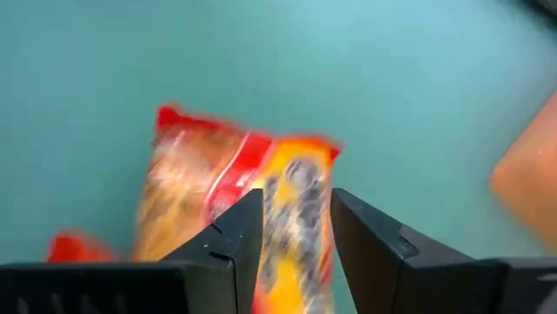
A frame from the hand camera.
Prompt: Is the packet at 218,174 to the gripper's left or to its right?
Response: left

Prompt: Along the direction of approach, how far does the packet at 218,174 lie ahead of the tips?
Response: approx. 4.3 centimetres

